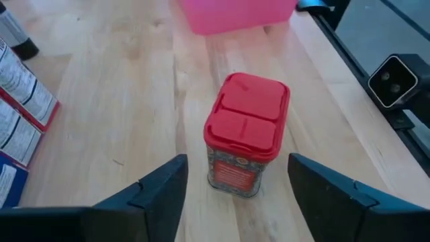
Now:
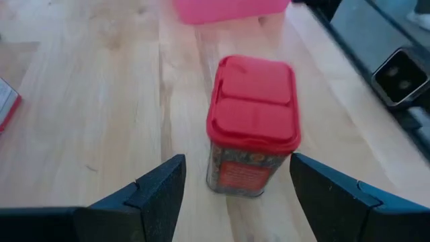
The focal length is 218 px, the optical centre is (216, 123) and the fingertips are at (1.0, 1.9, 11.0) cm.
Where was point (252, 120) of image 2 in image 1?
[241, 130]
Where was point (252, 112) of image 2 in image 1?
[243, 123]
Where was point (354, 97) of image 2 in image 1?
[351, 99]
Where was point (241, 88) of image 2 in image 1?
[238, 103]
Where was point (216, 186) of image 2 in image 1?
[213, 182]
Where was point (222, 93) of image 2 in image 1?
[221, 104]
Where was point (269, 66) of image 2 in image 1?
[267, 83]
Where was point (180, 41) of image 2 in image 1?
[192, 50]
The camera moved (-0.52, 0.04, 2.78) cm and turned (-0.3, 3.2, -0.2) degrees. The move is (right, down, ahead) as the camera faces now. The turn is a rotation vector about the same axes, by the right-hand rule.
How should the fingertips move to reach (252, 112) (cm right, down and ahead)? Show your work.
Same point in image 1: (243, 123)
Lens distortion: too large to triangulate
Depth by eye ≈ 10.6 cm
Right of the camera = (x - centre x) · depth / focal length = (252 - 216) · 10.6 / 218 = 1.8 cm
Down from the camera = (y - centre y) · depth / focal length = (112 - 123) · 10.6 / 218 = -0.5 cm
Offset = (right, down, depth) - fingertips = (1.8, -0.5, 10.6) - (1.0, 1.9, 11.0) = (0.8, -2.4, -0.4) cm
Between the fingers? no
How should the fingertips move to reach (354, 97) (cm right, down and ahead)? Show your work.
Same point in image 1: (351, 99)
Lens distortion: small
With the camera's turn undone = (351, 99) rotated by (0.3, -3.2, 0.2) degrees = (335, 99)
Shift in x = 335 - 354 = -19 px
Pixels from centre = 335 - 216 = 119 px
Depth = (focal length · move right - pixels from centre · move ahead) / shift = (218 · (-0.52) - 119 · 2.78) / (-19) = (-113.36 - 330.82) / (-19) = -444.18 / (-19) = 23.4 cm
Right of the camera = (x - centre x) · depth / focal length = (354 - 216) · 23.4 / 218 = 14.8 cm
Down from the camera = (y - centre y) · depth / focal length = (97 - 123) · 23.4 / 218 = -2.8 cm
Offset = (right, down, depth) - fingertips = (14.8, -2.8, 23.4) - (1.0, 1.9, 11.0) = (13.8, -4.7, 12.4) cm
Between the fingers? no
